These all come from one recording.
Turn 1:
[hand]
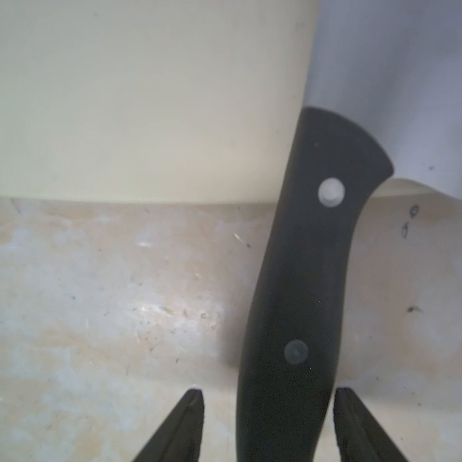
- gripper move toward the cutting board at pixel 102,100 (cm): left 5.7 / up 8.8 / forward 3.4
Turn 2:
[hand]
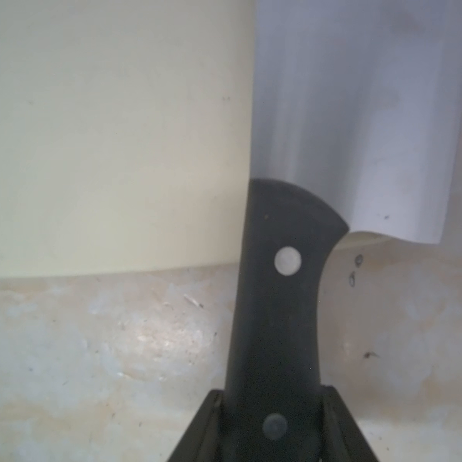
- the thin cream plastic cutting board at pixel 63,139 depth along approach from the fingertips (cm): 2.9
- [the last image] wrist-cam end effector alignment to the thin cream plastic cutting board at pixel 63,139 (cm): left 7.1 / up 7.7
